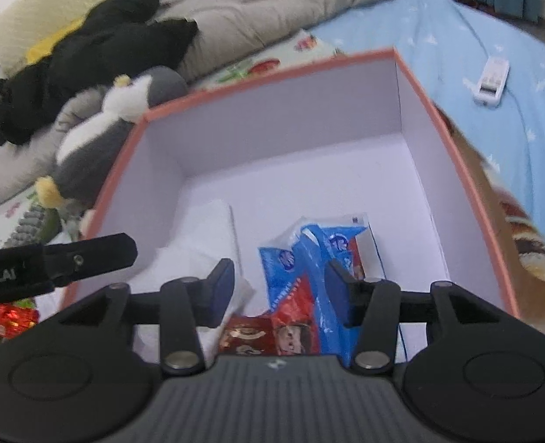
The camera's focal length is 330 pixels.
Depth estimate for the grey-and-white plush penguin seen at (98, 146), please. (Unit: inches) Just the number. 16.4
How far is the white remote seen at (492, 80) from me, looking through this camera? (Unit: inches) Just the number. 14.3
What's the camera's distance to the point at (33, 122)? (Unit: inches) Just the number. 24.3
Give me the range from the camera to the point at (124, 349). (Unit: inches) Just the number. 2.3
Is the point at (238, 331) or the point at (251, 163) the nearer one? point at (238, 331)
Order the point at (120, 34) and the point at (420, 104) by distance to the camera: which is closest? point at (420, 104)
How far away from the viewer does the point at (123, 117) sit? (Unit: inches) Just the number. 18.0
